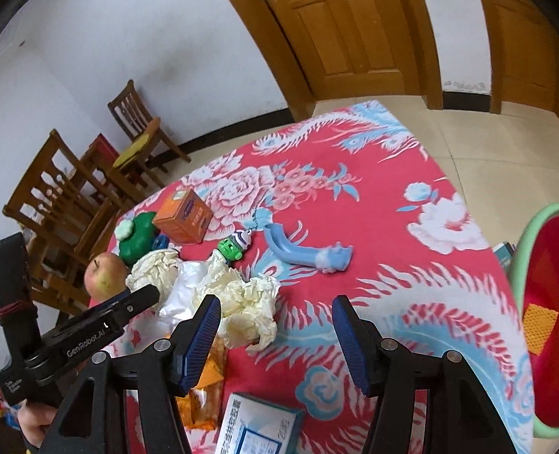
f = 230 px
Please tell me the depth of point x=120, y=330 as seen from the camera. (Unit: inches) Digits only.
4.6
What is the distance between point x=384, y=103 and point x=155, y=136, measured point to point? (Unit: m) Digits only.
1.639
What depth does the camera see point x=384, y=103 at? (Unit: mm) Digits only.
1226
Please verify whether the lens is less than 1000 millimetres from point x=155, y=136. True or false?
false
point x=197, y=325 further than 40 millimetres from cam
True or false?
true
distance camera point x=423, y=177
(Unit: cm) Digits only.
17.9
